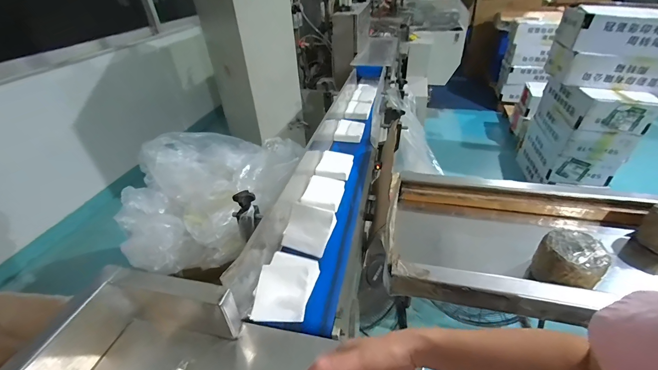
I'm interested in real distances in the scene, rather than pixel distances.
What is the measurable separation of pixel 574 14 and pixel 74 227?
11.435 feet

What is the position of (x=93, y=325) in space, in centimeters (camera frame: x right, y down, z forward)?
(-36.8, 21.9, 46.9)

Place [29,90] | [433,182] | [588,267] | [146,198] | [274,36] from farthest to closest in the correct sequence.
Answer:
1. [29,90]
2. [274,36]
3. [146,198]
4. [433,182]
5. [588,267]

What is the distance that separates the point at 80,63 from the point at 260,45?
4.663ft

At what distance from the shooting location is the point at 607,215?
0.622 metres

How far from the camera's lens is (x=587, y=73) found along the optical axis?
178.3cm

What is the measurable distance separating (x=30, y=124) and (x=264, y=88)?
1563 mm

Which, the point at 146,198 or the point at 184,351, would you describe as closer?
the point at 184,351

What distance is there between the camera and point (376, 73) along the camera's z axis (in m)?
1.370

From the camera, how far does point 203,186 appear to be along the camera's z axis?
3.541 ft

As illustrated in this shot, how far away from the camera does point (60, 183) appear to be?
2.069 metres

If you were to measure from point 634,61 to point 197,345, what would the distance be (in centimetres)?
243.0

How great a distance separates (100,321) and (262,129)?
145.0cm

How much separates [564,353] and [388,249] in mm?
270

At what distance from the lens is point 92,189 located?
2240mm

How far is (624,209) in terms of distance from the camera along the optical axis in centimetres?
61.1

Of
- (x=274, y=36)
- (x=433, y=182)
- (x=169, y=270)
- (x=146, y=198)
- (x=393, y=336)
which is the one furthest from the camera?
(x=274, y=36)

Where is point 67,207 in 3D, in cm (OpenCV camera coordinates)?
(-183.2, 15.6, 210.1)

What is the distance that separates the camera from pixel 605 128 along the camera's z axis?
5.609ft

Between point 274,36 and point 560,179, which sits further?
point 560,179

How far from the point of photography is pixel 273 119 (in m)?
1.798

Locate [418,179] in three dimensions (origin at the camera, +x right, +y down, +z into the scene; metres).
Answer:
(0.211, -0.012, 0.709)

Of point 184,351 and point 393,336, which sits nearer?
point 393,336
